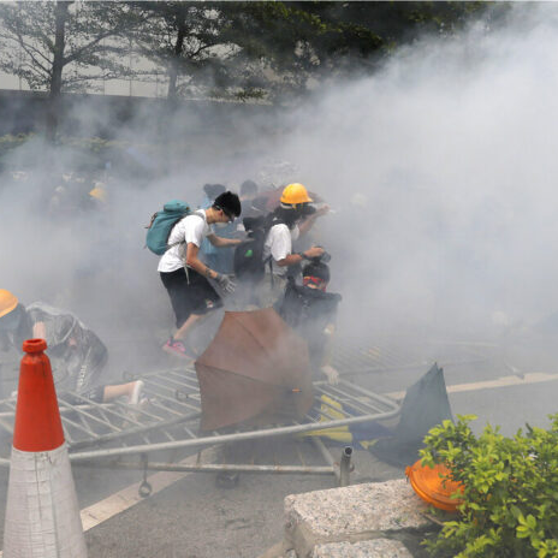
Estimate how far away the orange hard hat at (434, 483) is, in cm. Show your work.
Edge pixels: (411, 464), (457, 510)
True size ≈ 19.0 cm
Apparent size = √((457 − 411)² + (510 − 464)²) = 65 px
Focal length ≈ 620 px
Distance from the camera = focal length × true size ÷ apparent size = 620 × 19.0 ÷ 65 = 181.2 cm
